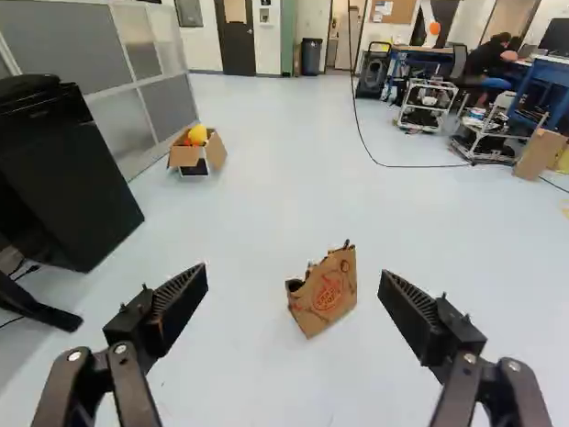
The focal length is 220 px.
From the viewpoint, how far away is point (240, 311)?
1.00 metres

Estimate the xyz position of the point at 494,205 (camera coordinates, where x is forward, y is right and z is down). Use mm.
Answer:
(1666, 1655, -66)

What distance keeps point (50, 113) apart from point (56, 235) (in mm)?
508

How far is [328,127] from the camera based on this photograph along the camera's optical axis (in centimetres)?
303.2

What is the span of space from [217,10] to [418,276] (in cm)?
726.2

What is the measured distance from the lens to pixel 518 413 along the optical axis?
74 mm

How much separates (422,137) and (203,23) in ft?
20.22

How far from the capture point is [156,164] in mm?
2111

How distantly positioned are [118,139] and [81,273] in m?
1.05

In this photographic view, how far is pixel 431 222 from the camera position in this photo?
149.5 cm

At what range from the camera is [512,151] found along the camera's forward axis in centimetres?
223.6

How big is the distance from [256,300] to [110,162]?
3.414 feet

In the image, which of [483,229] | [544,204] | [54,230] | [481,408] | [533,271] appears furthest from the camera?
[544,204]

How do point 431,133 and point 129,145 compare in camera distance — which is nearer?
point 129,145

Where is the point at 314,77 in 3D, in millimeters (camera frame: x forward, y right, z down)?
(6344, 840, -3830)

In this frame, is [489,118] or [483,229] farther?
[489,118]

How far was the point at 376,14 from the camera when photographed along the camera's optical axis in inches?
219.48

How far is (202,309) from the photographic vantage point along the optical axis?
1009 mm

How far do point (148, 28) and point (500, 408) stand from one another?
100.72 inches

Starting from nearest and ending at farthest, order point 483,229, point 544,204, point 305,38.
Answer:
point 483,229 → point 544,204 → point 305,38

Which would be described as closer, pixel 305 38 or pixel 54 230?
pixel 54 230

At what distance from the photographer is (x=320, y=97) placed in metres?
4.44

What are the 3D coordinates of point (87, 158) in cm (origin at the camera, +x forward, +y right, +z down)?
(106.6, -92.6, -25.8)
